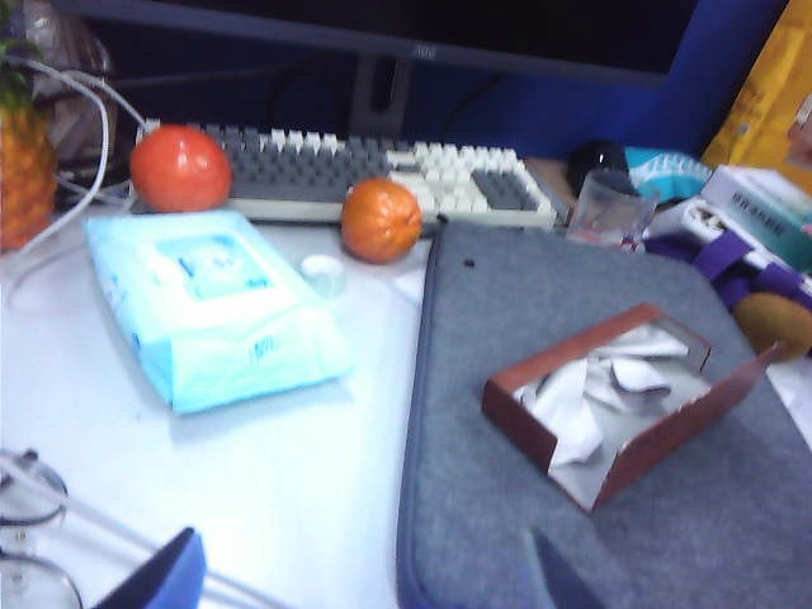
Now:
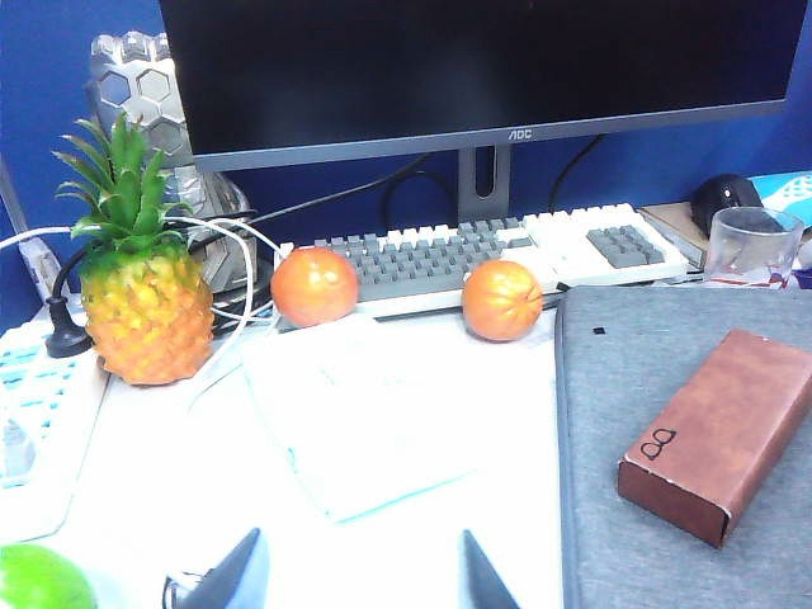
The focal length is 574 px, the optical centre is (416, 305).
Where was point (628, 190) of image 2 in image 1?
[515, 138]
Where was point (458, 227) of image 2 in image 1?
[347, 140]
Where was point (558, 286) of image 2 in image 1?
[438, 216]
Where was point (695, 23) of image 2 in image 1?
out of view
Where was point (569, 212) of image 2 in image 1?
[458, 147]
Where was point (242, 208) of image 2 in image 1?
[105, 68]
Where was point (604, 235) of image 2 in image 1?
[487, 176]
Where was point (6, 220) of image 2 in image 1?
out of view
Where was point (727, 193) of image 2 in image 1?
[601, 159]
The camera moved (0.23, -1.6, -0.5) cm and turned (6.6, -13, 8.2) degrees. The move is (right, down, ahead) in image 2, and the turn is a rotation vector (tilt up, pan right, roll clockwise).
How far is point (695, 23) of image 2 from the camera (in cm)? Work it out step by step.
In image 1: out of view, so can't triangulate
Estimated depth ≈ 56.2 cm
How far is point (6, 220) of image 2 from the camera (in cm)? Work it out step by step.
In image 1: out of view, so can't triangulate
Estimated depth ≈ 59.4 cm
